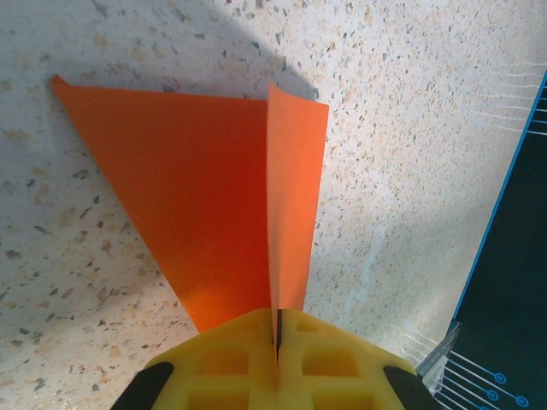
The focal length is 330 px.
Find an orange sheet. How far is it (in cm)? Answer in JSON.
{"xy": [181, 157], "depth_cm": 9.4}
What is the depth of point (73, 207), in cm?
8.1
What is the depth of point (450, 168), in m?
0.291
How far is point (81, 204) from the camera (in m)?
0.083
